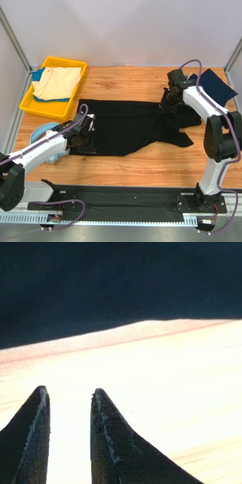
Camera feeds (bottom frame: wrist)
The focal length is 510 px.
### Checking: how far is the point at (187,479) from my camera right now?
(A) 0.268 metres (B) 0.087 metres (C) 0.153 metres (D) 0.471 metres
(B)

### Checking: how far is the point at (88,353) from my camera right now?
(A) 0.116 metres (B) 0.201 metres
(B)

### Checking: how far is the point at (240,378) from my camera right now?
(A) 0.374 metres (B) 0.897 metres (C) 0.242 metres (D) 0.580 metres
(C)

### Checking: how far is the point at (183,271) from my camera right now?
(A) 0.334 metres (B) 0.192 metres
(B)

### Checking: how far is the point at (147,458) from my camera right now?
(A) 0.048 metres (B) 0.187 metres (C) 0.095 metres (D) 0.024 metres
(C)

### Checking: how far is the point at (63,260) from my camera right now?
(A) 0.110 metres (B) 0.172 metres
(B)

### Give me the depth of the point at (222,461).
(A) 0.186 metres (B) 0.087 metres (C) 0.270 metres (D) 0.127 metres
(C)

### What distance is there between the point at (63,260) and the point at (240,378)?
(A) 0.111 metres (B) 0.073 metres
(A)

